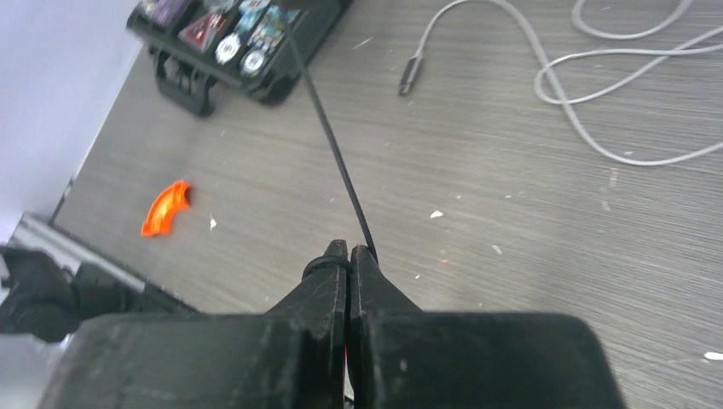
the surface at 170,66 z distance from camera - 54 cm.
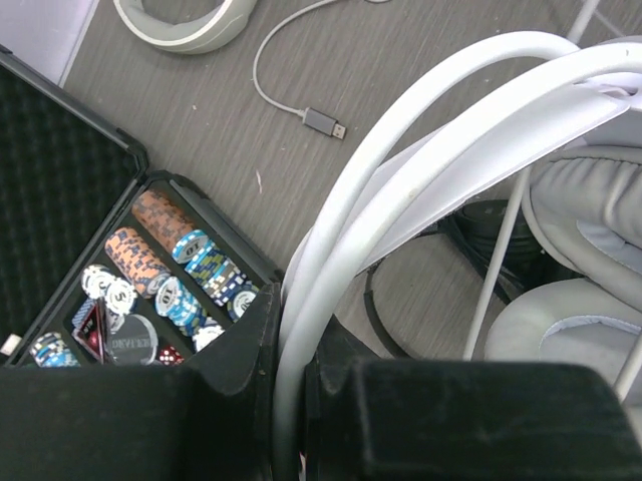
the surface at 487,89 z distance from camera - 39 cm.
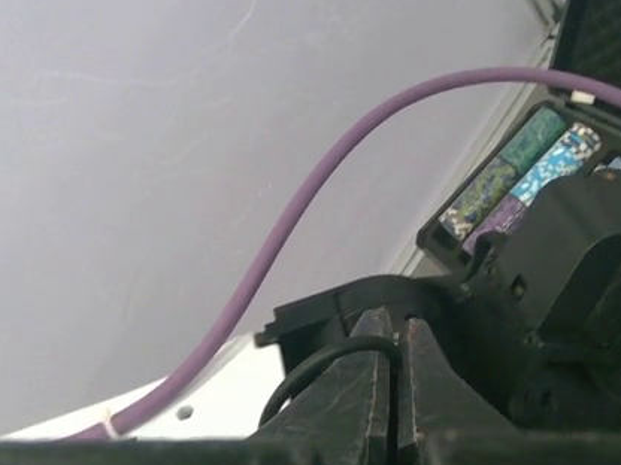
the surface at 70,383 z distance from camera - 66 cm.
